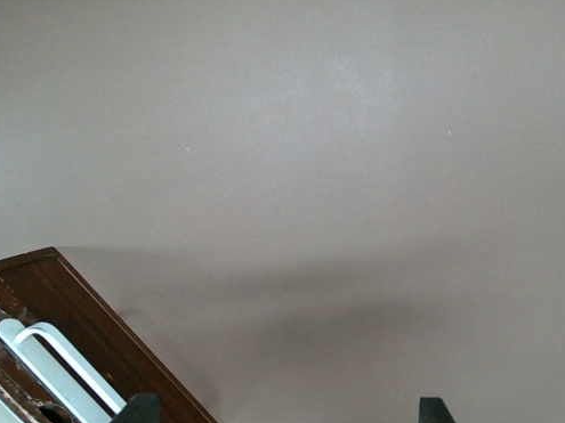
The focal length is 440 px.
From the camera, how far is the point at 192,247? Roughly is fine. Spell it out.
sixty centimetres
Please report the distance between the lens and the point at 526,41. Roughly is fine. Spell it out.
fifty-two centimetres
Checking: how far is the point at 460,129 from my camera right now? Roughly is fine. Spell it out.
fifty-four centimetres
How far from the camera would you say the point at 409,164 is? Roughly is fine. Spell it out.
fifty-five centimetres
